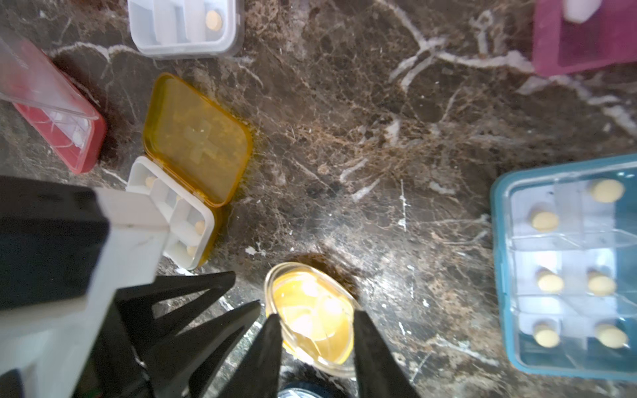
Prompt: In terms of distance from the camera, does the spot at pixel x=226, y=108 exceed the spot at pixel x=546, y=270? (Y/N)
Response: Y

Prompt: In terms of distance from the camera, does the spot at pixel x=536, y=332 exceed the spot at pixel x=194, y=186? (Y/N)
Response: N

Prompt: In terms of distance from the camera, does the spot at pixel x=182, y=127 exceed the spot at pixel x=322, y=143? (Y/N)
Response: Y

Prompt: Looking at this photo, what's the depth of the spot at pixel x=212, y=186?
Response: Its depth is about 19.8 cm.

